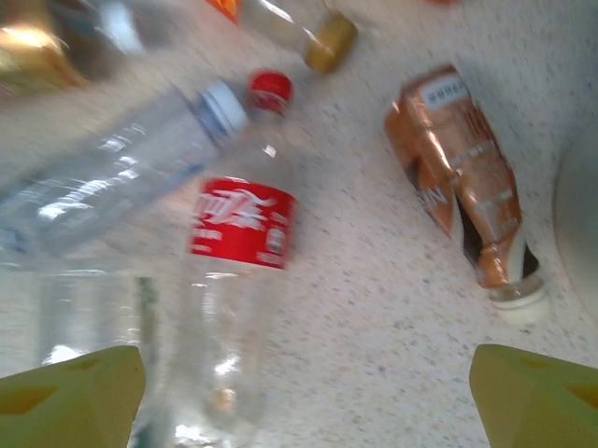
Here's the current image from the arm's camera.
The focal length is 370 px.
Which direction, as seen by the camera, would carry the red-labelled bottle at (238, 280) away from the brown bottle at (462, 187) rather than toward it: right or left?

Left

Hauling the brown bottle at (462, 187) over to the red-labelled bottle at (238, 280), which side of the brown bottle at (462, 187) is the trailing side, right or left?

Right

